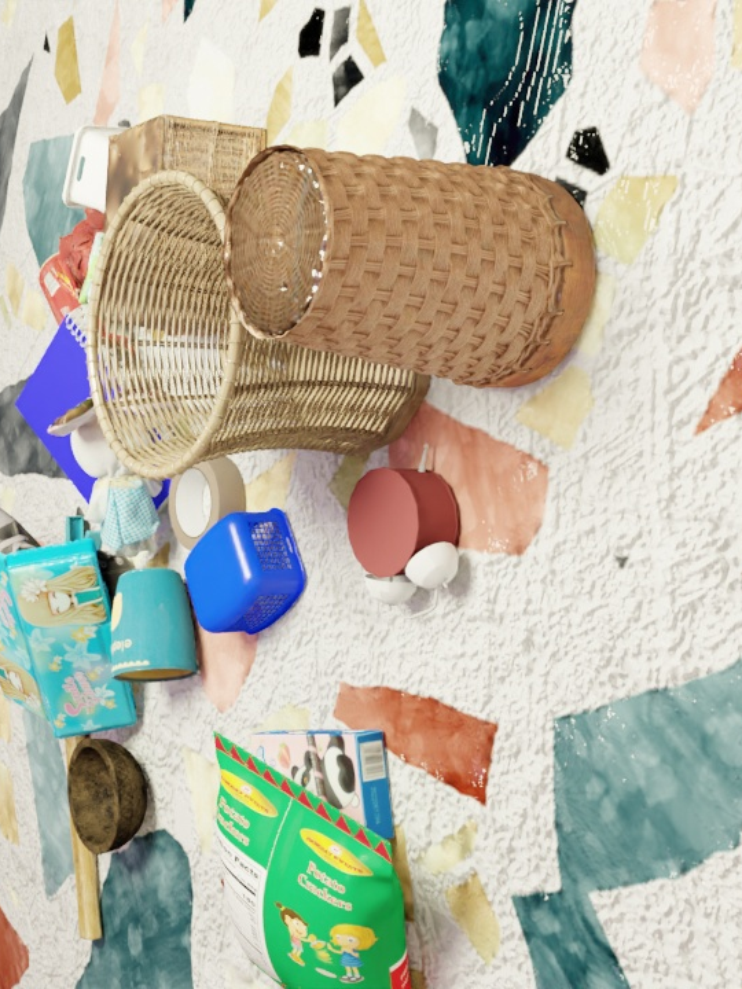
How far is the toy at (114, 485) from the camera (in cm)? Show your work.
Opposite edges: (78, 403), (152, 557)
Physical size ≈ 16.9 cm
Apparent size = √((152 − 78)² + (557 − 403)²) = 171 px
Focal length ≈ 1260 px
Depth = focal length × physical size ÷ apparent size = 1260 × 16.9 ÷ 171 = 124.5 cm
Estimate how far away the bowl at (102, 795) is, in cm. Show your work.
Opposite edges: (105, 739), (105, 852)
Physical size ≈ 12.2 cm
Apparent size = 852 − 739 = 113 px
Depth = focal length × physical size ÷ apparent size = 1260 × 12.2 ÷ 113 = 136.0 cm
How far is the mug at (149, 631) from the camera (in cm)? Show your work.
Opposite edges: (154, 567), (154, 681)
Physical size ≈ 11.4 cm
Apparent size = 681 − 567 = 114 px
Depth = focal length × physical size ÷ apparent size = 1260 × 11.4 ÷ 114 = 126.0 cm
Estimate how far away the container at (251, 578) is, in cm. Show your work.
Opposite edges: (249, 512), (249, 634)
Physical size ≈ 11.0 cm
Apparent size = 634 − 512 = 122 px
Depth = focal length × physical size ÷ apparent size = 1260 × 11.0 ÷ 122 = 113.6 cm
